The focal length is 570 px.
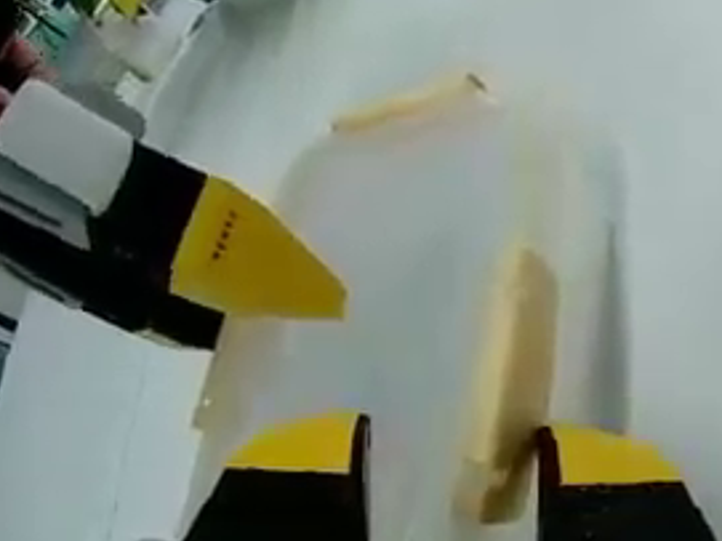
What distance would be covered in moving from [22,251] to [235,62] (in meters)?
0.447

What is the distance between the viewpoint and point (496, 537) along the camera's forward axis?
0.176 meters

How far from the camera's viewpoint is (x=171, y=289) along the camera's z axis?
0.439ft

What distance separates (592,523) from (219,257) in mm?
97

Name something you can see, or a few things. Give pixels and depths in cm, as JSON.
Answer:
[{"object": "yellow latch", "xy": [507, 369], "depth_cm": 11.7}]

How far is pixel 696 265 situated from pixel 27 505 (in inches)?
27.59

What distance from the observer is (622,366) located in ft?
0.556

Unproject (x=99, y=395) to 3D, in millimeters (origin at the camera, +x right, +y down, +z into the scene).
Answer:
(-240, 122, 471)

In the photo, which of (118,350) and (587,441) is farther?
(118,350)

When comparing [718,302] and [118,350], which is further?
[118,350]

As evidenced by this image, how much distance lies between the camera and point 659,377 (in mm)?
159

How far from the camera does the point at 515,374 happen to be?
118mm

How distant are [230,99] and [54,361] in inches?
15.61

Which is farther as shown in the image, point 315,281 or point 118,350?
point 118,350

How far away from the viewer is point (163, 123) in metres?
0.658

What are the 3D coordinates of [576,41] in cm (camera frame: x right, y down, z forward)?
(10.0, -10.6, 23.4)

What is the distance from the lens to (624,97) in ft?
0.671

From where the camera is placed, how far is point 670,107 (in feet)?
0.612
